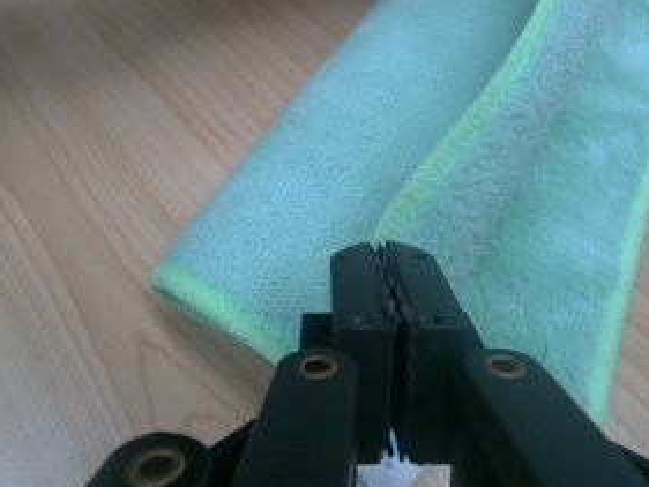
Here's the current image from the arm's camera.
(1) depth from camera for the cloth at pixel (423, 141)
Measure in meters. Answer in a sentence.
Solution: Seen from the camera, the cloth at pixel (423, 141) lies at a depth of 0.187 m.
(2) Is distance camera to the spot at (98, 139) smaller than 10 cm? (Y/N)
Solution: N
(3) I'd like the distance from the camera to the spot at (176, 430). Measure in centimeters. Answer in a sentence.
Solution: The distance from the camera to the spot at (176, 430) is 14.4 cm.
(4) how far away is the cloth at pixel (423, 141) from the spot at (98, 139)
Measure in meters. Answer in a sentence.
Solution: The Euclidean distance from the spot at (98, 139) to the cloth at pixel (423, 141) measures 0.124 m.
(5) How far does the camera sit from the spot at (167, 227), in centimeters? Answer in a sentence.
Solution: Relative to the camera, the spot at (167, 227) sits at a depth of 17.6 cm.
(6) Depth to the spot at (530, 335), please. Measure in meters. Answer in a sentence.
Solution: The z-distance from the camera to the spot at (530, 335) is 0.149 m.
